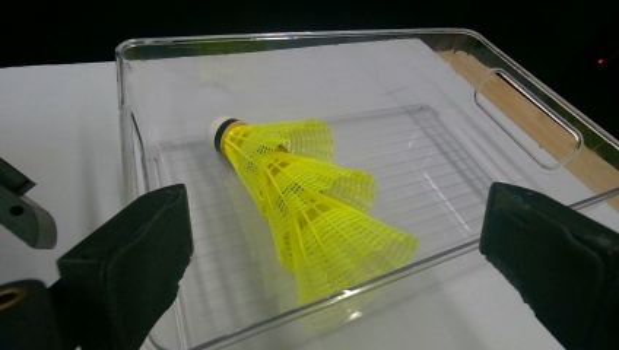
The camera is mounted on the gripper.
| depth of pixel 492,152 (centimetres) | 29 |
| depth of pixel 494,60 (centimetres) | 24 |
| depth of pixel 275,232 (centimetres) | 16 |
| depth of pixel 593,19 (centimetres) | 108 |
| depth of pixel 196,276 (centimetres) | 17 |
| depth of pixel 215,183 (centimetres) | 21 |
